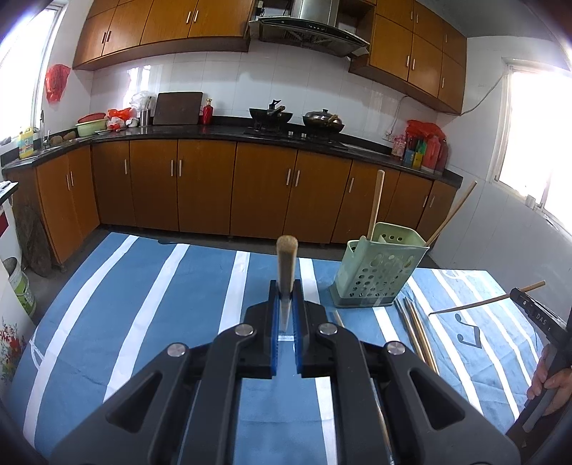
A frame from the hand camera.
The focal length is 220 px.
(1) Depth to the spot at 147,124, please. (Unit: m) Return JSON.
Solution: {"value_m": 1.48}
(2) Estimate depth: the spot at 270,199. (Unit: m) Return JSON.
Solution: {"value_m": 1.48}
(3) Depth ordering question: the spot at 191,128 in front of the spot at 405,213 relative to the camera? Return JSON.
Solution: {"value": true}
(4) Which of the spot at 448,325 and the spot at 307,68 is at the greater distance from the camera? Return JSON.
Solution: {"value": "spot at 307,68"}
